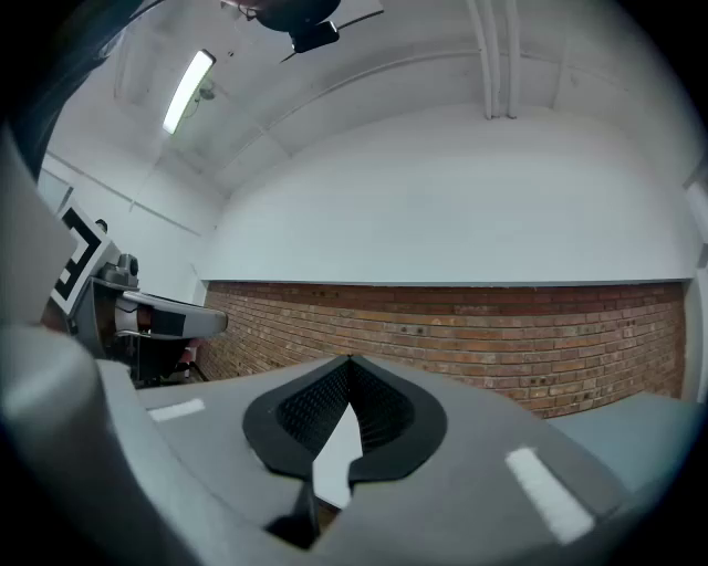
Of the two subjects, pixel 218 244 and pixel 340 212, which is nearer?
pixel 340 212

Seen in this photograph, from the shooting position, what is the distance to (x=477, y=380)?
0.599 meters

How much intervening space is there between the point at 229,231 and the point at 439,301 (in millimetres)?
2646

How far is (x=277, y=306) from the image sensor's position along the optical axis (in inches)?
51.51

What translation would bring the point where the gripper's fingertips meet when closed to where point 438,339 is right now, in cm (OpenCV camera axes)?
(43.7, 26.2, 63.8)

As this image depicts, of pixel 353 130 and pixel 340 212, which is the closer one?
pixel 340 212

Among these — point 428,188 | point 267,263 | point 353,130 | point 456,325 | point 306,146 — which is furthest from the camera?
point 306,146

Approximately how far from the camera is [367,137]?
50.47 inches

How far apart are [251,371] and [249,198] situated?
223.5 cm

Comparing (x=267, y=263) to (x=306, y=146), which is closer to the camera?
(x=267, y=263)

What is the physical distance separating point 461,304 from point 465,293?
0.198ft

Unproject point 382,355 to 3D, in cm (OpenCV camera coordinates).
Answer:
(16.2, 42.6, 84.3)

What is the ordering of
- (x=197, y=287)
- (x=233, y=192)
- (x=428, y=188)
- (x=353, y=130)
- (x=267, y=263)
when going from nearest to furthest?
1. (x=428, y=188)
2. (x=267, y=263)
3. (x=353, y=130)
4. (x=197, y=287)
5. (x=233, y=192)

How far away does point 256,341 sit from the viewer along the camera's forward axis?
1309mm

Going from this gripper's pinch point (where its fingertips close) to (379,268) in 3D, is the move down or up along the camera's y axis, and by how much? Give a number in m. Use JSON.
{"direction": "up", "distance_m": 0.098}

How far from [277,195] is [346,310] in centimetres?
150.2

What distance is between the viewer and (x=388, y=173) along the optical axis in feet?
3.371

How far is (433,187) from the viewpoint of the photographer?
849 millimetres

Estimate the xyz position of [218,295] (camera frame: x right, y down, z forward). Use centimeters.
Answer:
(-185.1, 26.3, 193.2)

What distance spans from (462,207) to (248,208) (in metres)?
2.378

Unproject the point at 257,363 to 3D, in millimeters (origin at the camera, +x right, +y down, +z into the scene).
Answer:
(-823, 749, 1230)

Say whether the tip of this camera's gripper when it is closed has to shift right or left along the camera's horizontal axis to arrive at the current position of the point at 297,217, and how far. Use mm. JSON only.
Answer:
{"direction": "left", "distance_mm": 458}

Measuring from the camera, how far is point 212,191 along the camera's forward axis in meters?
2.364

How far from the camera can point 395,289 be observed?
92.5 centimetres

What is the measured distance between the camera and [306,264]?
1091mm

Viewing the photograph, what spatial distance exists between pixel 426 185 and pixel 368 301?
2.559 feet

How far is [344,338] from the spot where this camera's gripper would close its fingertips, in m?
0.921
